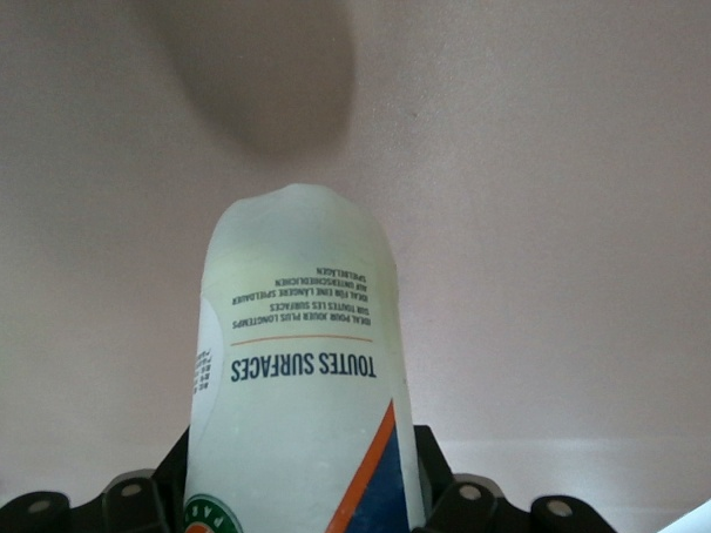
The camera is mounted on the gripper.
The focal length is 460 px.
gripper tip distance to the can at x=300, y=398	57 millimeters
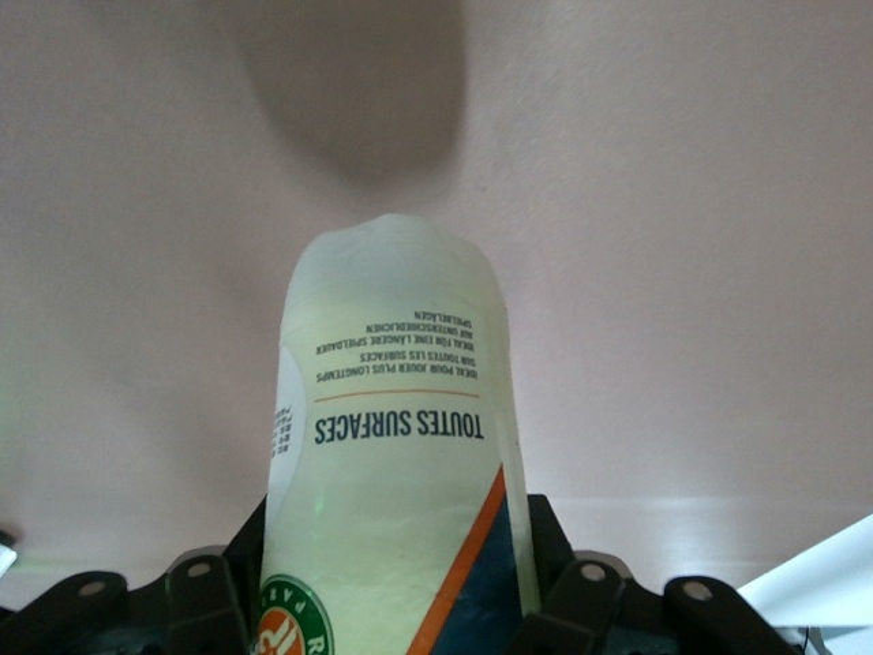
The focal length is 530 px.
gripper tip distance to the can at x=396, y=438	58 millimeters
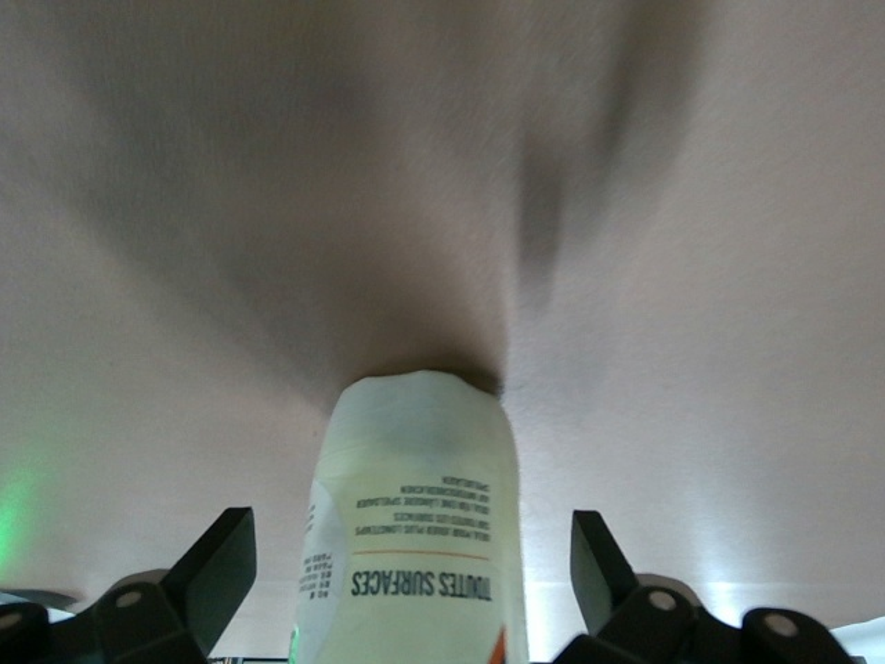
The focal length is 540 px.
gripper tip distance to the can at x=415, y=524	20 millimeters
